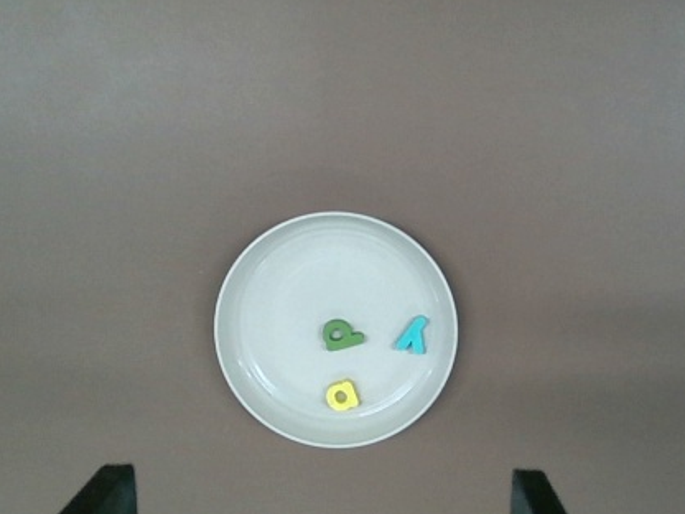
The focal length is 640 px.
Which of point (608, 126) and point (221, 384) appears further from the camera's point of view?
point (221, 384)

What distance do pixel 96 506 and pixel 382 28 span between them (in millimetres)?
450

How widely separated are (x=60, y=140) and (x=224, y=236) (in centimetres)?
15.8

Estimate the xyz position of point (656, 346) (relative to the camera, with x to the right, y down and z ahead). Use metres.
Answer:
(0.265, 0.076, 0.524)

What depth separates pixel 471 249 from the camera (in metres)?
0.53

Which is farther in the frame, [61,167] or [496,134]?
[61,167]

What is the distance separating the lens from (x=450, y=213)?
0.52m

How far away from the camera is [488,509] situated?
55.7 centimetres

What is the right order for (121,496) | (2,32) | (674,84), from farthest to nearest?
(2,32) > (674,84) > (121,496)

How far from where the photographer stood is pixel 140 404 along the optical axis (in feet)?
1.87

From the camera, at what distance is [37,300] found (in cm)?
56.2

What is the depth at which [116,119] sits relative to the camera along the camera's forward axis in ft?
1.75

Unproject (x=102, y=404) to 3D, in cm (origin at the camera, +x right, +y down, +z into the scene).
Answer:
(-21.1, 13.0, 57.2)

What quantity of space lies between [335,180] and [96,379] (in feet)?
0.90

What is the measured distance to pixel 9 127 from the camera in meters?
0.54

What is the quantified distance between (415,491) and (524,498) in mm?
456

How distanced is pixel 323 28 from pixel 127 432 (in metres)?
0.39

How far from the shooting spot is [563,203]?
0.51 meters

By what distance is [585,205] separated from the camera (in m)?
0.51

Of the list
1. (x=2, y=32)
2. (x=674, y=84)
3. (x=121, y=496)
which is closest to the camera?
(x=121, y=496)

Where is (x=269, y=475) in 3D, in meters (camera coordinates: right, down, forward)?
(-0.064, 0.193, 0.569)

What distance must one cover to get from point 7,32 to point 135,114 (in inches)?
4.90

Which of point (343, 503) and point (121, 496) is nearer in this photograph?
point (121, 496)
